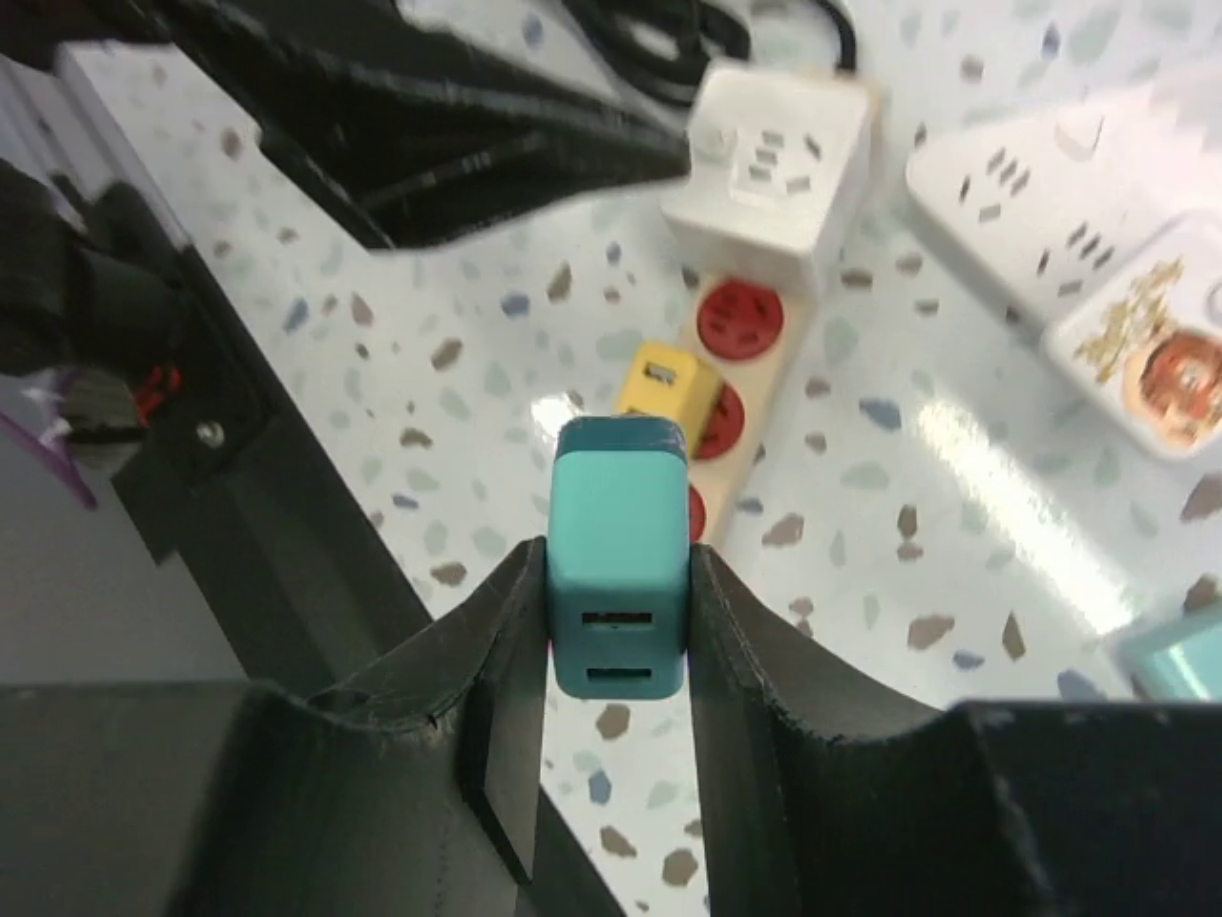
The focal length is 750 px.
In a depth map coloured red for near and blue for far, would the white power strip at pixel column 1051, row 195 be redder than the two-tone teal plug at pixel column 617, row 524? no
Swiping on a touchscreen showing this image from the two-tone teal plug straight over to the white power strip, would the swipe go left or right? right
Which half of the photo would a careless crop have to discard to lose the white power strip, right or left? right
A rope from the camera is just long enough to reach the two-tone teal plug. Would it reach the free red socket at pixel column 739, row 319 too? no
